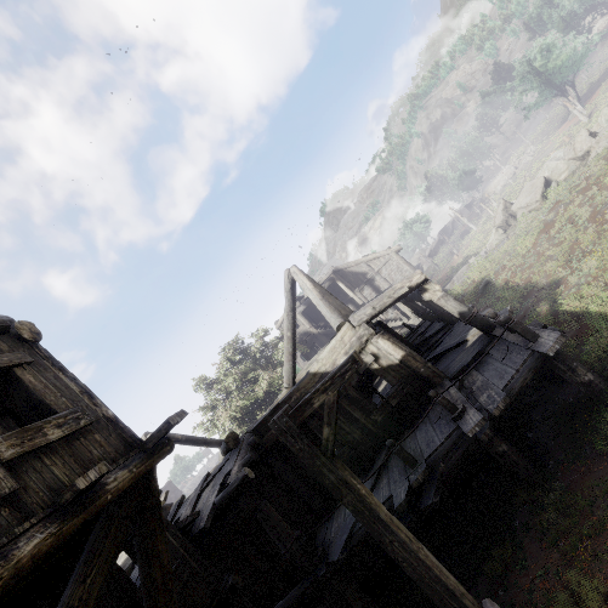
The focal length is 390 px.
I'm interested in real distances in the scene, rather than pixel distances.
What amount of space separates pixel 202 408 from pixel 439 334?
19717 millimetres

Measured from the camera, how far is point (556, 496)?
23.5 feet

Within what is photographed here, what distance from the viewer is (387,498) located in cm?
858

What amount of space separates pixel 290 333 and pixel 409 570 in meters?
9.93

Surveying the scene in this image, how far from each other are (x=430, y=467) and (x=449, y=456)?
19.1 inches

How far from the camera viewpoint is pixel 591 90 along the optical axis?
160 ft

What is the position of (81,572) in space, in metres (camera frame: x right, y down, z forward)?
(-2.46, 2.98, 4.47)

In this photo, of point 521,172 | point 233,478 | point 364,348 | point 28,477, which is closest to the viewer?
point 28,477

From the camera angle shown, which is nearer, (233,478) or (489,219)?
(233,478)

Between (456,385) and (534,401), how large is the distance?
2430 millimetres

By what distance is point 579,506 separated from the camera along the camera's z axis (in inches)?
257

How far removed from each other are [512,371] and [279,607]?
7.42 metres

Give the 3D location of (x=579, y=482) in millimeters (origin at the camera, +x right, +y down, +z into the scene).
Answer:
(4986, 3209, 7053)

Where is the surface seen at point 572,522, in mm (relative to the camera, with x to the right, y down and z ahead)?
(4433, 3589, 6466)

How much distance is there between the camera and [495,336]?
1034 cm

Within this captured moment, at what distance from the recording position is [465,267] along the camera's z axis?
3321cm

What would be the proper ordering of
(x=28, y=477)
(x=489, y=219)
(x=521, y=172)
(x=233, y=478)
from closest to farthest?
(x=28, y=477)
(x=233, y=478)
(x=489, y=219)
(x=521, y=172)

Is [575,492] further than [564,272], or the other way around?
[564,272]

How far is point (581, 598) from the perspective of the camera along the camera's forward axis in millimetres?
5370

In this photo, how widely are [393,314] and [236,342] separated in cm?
1408

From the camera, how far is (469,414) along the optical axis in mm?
8216

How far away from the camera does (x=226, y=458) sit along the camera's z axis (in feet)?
37.4

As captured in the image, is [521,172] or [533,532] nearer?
[533,532]
